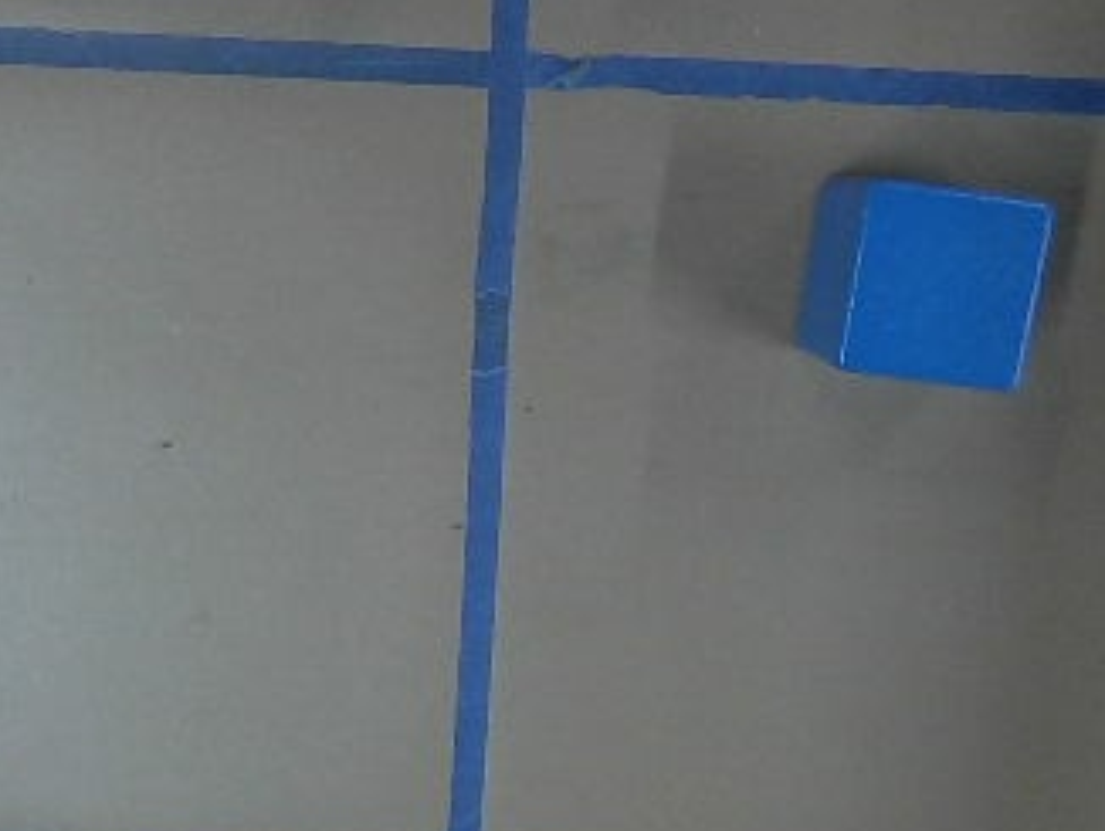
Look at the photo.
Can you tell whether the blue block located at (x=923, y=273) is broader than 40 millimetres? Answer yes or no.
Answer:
yes
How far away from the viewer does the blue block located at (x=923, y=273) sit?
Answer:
Estimated at 406 millimetres.
